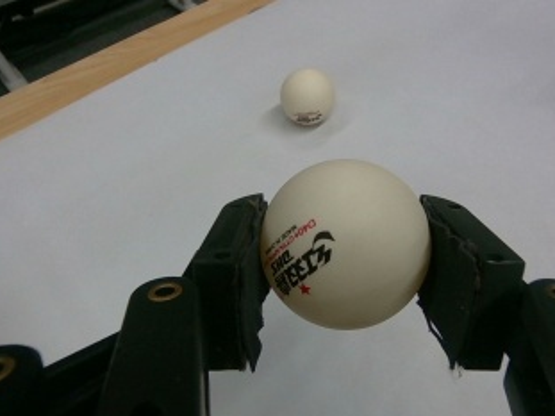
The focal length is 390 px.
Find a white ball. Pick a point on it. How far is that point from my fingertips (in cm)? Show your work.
Where the fingertips would meet: at (338, 240), depth ≈ 11.4 cm
White ball: at (345, 236), depth ≈ 6.8 cm
Ahead = object depth - fingertip depth = 6.8 - 11.4 = -4.6 cm
Right of the fingertips ≈ -0.3 cm
Down from the fingertips ≈ -0.4 cm
Total distance = √(ahead² + right² + down²) = √((-4.6)² + (-0.3)² + (-0.4)²) = 4.6 cm
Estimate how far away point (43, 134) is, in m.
0.30
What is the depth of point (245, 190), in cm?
26.1
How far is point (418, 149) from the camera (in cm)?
27.7
